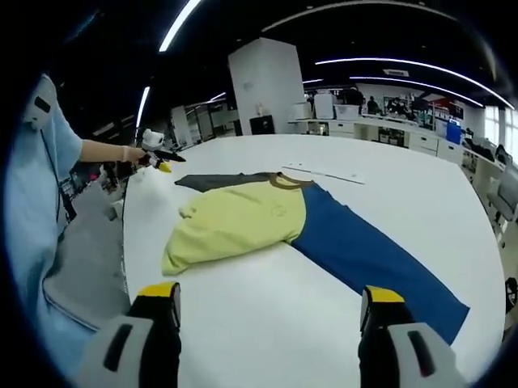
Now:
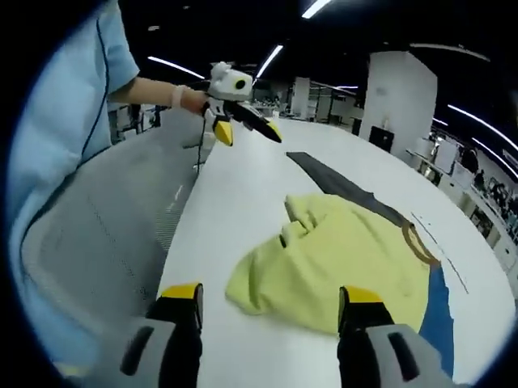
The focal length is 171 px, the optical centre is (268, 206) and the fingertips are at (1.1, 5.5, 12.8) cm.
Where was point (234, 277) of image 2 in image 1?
[163, 263]
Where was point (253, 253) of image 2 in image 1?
[167, 245]
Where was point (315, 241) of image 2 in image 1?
[196, 218]
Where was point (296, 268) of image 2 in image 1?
[185, 233]
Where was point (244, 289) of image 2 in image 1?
[168, 263]
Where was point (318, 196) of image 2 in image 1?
[197, 196]
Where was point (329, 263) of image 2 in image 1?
[206, 223]
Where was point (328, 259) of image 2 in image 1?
[206, 222]
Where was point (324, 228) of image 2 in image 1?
[200, 209]
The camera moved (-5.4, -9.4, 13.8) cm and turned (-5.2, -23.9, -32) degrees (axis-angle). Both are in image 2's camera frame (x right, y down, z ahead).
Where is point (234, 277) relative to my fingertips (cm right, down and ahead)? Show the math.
Same point in image 1: (163, 263)
Lens distortion: too large to triangulate
Depth: about 18.4 cm
Right of the camera: about -3.9 cm
Down from the camera: about 8.2 cm
Offset = (right, down, depth) - fingertips = (-3.9, 8.2, 18.4) - (1.1, 5.5, 12.8) = (-5.0, 2.7, 5.6) cm
If I closed now, would that point be between the fingertips? no
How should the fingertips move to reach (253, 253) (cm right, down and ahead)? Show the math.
Same point in image 1: (167, 245)
Lens distortion: too large to triangulate
Depth: about 20.6 cm
Right of the camera = (x - centre x) * depth / focal length = (253 - 268) * 20.6 / 171 = -1.8 cm
Down from the camera = (y - centre y) * depth / focal length = (253 - 206) * 20.6 / 171 = 5.7 cm
Offset = (right, down, depth) - fingertips = (-1.8, 5.7, 20.6) - (1.1, 5.5, 12.8) = (-2.9, 0.2, 7.8) cm
If I closed now, would that point be between the fingertips? no
